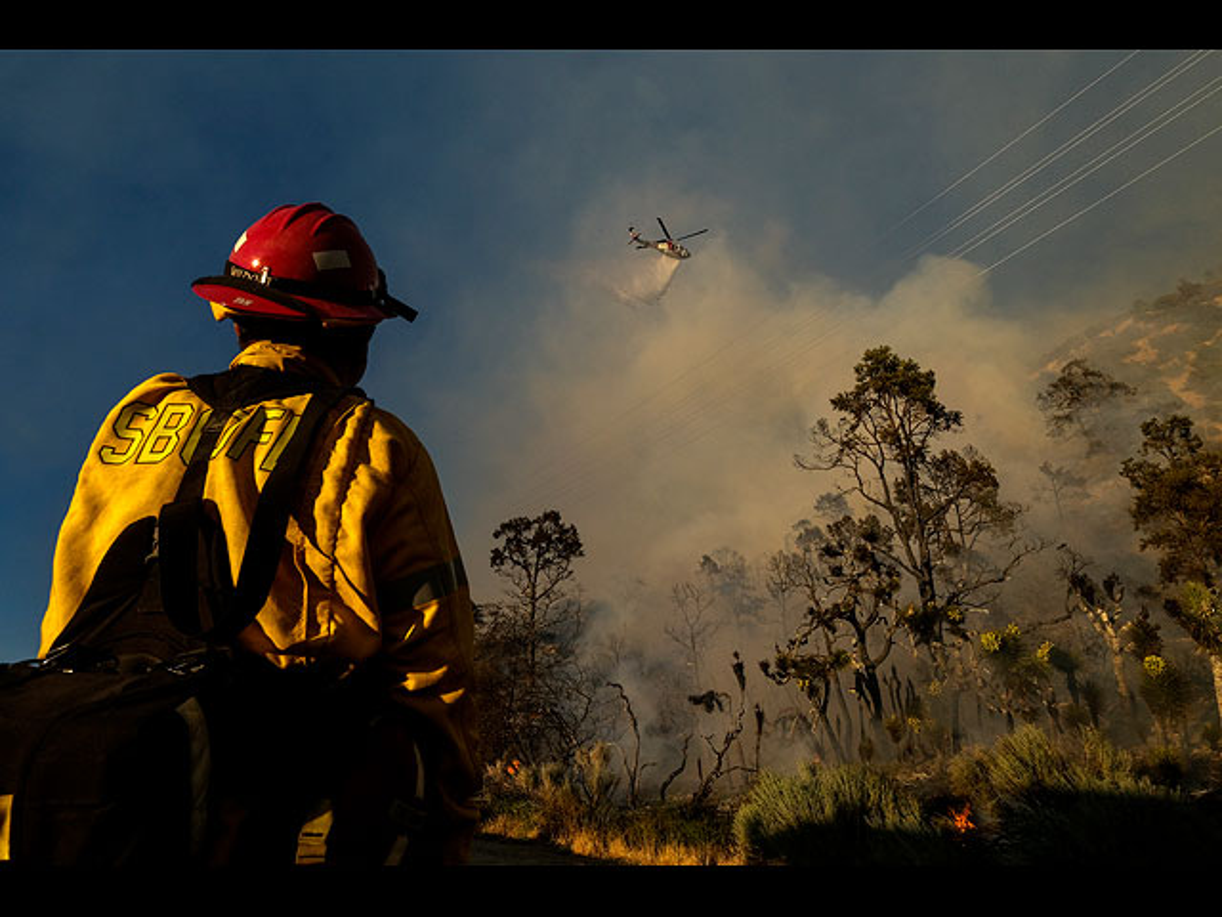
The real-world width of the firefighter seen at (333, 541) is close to 0.54 m.
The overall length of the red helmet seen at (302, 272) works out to 0.37 m.
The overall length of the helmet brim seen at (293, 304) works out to 0.37 m.
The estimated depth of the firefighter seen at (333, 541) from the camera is 1.08 m.
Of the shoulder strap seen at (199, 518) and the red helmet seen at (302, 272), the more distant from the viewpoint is the red helmet.
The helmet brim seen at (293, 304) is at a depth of 1.34 m.
